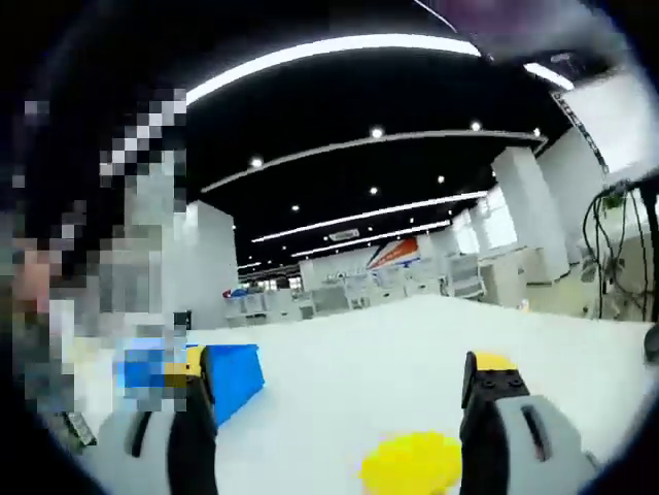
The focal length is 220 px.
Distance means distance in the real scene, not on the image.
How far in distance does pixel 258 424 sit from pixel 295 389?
10.1 cm

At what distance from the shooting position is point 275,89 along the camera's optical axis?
5.971ft

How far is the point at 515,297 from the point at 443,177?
3.00m

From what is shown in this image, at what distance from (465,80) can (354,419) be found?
10.427 ft

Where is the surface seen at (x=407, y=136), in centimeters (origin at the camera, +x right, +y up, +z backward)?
(93.1, 155.9, -265.9)

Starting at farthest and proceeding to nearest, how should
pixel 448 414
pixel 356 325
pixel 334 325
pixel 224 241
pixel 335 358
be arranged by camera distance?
pixel 224 241 > pixel 334 325 > pixel 356 325 > pixel 335 358 > pixel 448 414

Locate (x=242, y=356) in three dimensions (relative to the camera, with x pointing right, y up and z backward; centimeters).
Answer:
(-13.5, -14.8, -25.0)

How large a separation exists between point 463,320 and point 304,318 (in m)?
2.23

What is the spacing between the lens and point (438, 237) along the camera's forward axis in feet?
17.21

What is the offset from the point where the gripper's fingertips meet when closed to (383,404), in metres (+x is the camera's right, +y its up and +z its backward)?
(0.035, -0.115, -0.061)

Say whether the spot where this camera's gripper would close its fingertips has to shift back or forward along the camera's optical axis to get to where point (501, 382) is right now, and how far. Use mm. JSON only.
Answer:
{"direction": "back", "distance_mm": 72}

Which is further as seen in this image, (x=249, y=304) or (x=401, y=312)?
(x=249, y=304)

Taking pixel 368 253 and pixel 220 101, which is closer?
pixel 220 101

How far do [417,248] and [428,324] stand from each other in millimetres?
5049

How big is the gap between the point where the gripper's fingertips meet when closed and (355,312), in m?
0.89

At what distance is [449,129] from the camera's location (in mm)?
2696

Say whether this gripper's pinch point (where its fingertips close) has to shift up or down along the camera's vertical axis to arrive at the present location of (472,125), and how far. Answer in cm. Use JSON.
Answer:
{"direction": "up", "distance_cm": 191.2}

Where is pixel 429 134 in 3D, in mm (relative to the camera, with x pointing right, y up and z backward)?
(1286, 1637, -2641)

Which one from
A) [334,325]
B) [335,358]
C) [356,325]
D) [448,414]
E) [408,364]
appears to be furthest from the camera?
[334,325]

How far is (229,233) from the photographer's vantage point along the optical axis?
366.2 cm

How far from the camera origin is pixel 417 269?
2.39 meters

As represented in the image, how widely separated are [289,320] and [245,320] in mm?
670

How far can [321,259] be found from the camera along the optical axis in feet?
17.35

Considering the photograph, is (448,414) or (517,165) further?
(517,165)

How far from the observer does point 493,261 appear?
2.17 metres

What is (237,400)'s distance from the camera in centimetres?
20.5

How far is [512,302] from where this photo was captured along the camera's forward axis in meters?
2.08
